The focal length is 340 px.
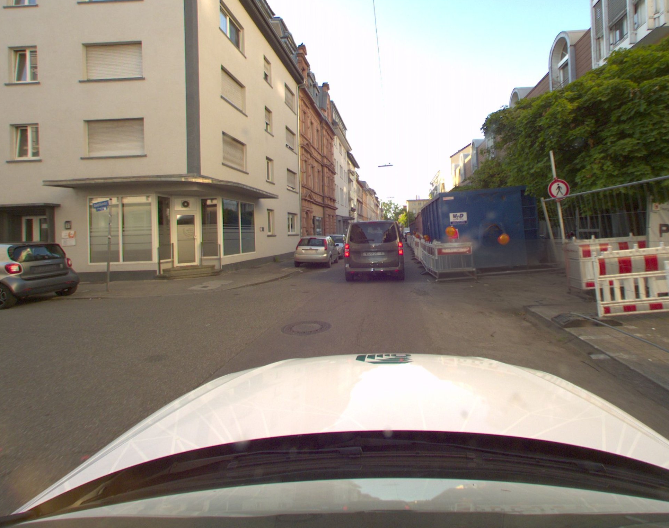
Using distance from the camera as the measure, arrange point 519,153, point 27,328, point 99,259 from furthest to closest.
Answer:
point 99,259, point 519,153, point 27,328

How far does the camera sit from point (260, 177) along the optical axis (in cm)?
1747

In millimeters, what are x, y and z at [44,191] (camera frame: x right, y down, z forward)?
(-10106, -2612, 13162)

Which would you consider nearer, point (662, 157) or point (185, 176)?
point (662, 157)

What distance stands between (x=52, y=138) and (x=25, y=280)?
651 cm

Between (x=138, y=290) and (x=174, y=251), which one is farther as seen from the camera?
(x=174, y=251)

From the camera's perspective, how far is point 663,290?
9.82 ft

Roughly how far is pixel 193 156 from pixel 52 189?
522 centimetres

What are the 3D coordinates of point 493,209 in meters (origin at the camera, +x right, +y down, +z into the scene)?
(4.21, -1.41, 8.31)

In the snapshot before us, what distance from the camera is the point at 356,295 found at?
806 cm

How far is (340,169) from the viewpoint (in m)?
41.3

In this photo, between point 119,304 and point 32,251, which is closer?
point 119,304

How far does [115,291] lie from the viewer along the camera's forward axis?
1058cm

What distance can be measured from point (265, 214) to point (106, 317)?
11630 millimetres

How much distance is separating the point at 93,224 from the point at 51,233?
1.38 metres

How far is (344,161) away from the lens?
44255 millimetres

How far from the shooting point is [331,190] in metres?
33.4

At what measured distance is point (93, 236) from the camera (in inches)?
515

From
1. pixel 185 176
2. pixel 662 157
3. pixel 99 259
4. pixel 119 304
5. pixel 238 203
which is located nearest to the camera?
pixel 662 157

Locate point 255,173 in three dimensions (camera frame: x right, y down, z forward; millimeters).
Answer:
(-3794, -4436, 16868)

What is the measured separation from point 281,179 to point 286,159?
5.43ft

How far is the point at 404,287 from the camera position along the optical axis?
8984mm

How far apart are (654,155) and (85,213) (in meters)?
16.3
